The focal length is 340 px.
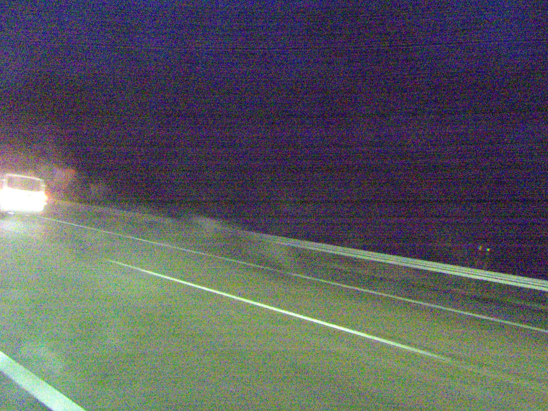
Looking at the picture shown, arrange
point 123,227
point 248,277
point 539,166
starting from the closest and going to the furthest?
point 248,277
point 539,166
point 123,227

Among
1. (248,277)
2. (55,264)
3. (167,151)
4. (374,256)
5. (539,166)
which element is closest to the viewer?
(55,264)

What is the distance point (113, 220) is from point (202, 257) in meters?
11.5

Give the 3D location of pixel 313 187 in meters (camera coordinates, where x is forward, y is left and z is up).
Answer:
(19.04, -2.17, 0.93)

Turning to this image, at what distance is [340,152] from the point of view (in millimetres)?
41825

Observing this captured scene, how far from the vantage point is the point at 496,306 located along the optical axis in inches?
417

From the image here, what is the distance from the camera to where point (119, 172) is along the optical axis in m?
29.2

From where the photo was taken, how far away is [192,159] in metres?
23.9

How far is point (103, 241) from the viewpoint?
11.5m

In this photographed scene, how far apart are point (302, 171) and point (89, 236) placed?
1279cm

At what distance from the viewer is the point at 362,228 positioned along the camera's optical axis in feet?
58.2

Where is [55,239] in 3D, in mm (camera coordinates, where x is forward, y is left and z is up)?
(9978, 6534, -996)

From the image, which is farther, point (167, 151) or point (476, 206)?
point (167, 151)

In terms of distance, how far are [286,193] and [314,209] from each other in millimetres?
2647

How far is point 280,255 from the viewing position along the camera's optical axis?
47.1ft

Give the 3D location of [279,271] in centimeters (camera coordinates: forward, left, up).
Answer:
(1009, -16, -189)

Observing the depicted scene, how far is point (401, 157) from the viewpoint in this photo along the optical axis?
1712cm

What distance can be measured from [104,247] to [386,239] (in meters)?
12.8

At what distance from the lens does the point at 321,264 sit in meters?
13.3

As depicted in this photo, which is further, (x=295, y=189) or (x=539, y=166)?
(x=295, y=189)

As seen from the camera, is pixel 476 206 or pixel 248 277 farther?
pixel 476 206

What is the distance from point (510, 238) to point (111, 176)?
27778mm

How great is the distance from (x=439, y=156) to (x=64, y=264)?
16015 millimetres
